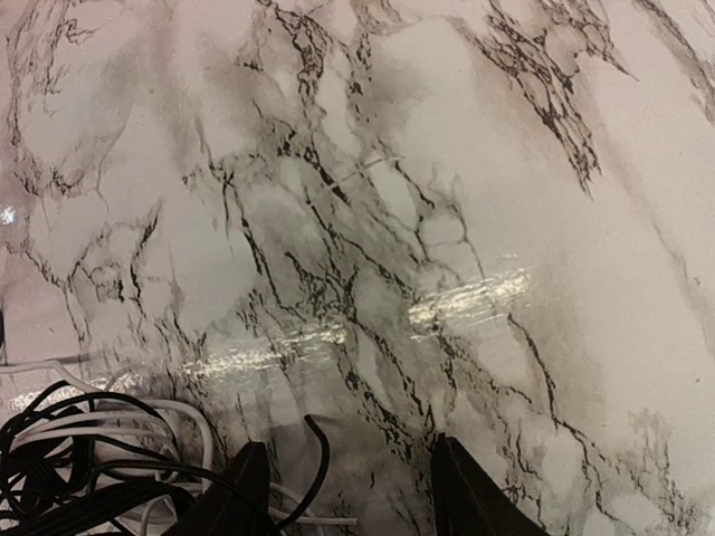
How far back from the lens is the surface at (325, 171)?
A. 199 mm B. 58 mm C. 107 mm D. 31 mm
C.
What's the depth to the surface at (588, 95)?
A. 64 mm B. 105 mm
B.
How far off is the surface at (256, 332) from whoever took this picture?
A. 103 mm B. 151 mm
A.
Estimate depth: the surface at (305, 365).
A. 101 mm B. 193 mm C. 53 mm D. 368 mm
A.
